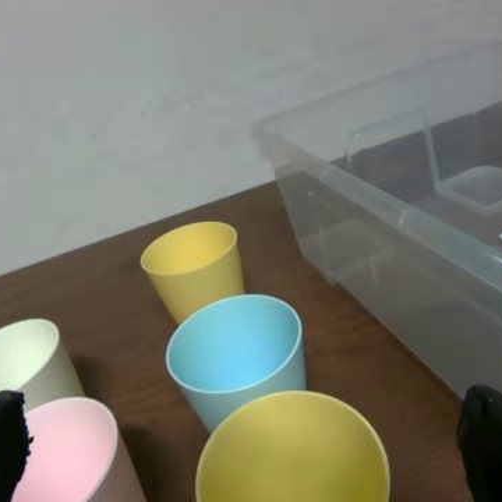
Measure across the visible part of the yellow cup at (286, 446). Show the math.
Real size: about 7.6 cm
Edges: (205, 446), (382, 446)
Size in the image = 382 - 205 = 177 px
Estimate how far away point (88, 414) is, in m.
0.242
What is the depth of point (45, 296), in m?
0.552
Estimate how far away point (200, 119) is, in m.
0.616
